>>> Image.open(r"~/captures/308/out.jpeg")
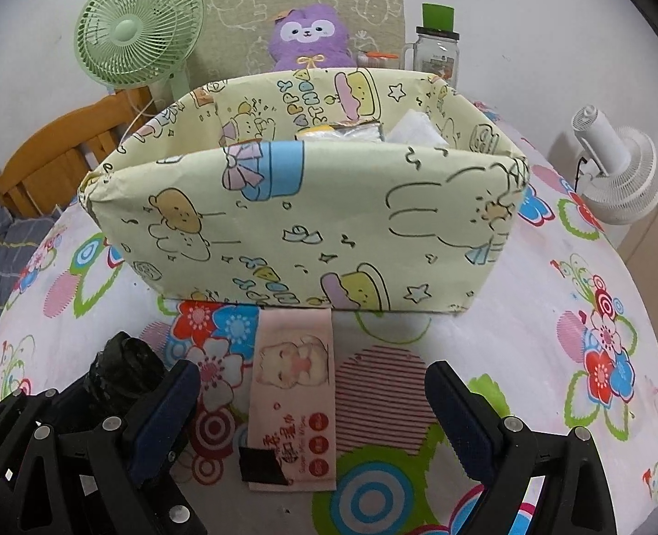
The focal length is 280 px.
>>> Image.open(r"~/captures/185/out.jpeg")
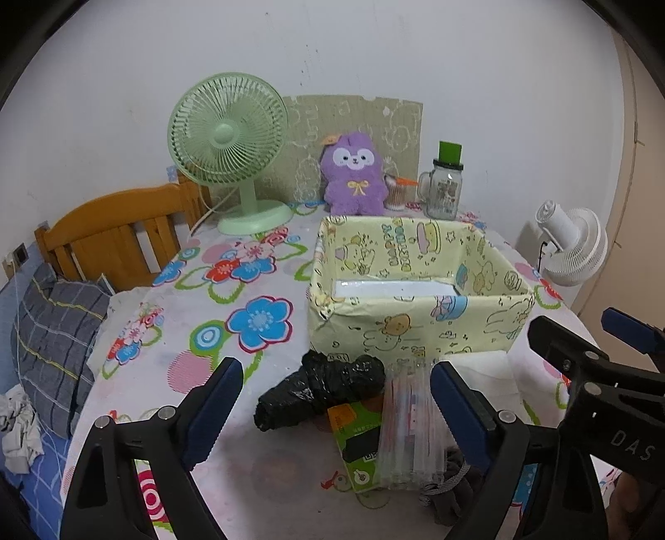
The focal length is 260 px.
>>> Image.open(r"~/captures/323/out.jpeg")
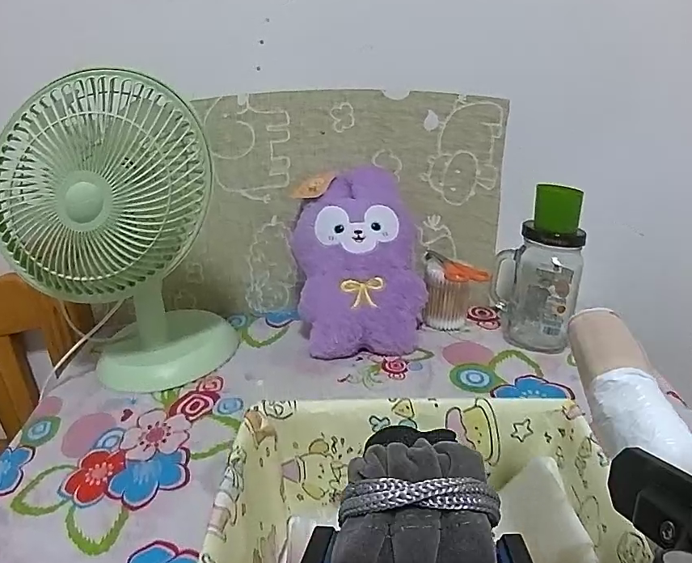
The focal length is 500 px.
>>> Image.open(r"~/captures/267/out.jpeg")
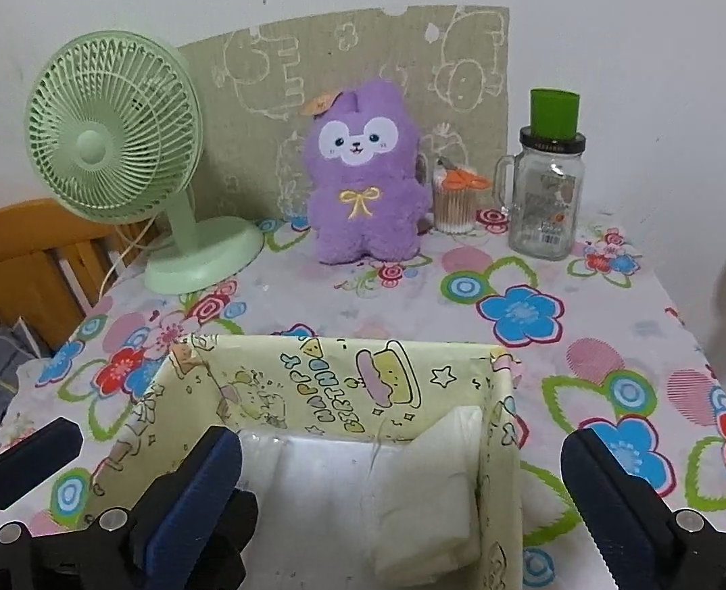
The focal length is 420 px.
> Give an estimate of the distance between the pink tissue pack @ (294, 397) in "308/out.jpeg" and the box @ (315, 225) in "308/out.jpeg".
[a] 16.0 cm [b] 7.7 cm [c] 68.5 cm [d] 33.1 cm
[b] 7.7 cm
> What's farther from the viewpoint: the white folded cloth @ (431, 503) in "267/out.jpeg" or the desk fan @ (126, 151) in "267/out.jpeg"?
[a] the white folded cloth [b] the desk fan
[b] the desk fan
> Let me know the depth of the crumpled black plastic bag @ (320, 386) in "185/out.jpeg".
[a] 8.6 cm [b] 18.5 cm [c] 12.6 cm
[b] 18.5 cm
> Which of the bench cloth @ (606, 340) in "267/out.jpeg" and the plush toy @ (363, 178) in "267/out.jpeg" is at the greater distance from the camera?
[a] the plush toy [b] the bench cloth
[a] the plush toy
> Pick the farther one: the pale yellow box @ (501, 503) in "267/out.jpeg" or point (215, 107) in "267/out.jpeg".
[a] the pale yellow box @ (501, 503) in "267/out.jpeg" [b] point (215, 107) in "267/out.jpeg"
[b] point (215, 107) in "267/out.jpeg"
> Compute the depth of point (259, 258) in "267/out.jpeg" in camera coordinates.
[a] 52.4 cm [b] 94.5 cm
[a] 52.4 cm
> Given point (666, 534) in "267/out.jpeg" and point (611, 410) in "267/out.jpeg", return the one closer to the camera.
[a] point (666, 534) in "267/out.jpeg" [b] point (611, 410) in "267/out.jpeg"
[a] point (666, 534) in "267/out.jpeg"
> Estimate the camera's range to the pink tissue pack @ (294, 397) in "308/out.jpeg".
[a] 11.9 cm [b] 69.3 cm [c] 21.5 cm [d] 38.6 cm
[a] 11.9 cm
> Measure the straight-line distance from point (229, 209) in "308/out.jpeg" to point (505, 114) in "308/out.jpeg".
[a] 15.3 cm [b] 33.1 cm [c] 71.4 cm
[c] 71.4 cm
